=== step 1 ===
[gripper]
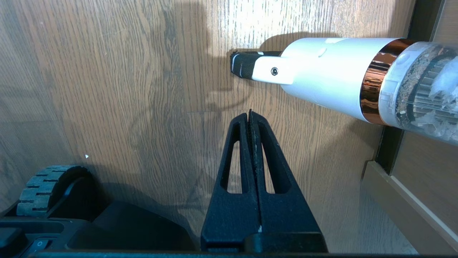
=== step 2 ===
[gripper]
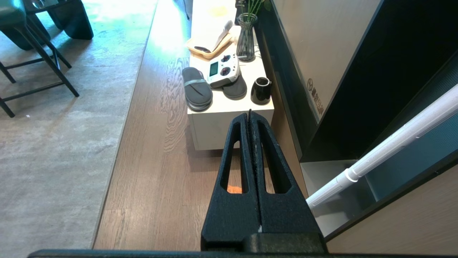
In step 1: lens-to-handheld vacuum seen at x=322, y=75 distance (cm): 22.8
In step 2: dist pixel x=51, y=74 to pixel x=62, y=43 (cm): 41.5
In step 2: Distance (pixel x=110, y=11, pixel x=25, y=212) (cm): 201.2
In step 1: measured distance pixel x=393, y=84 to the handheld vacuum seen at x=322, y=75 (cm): 6.8
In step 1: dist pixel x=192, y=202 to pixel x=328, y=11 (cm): 45.0
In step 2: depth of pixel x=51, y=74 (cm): 174.6
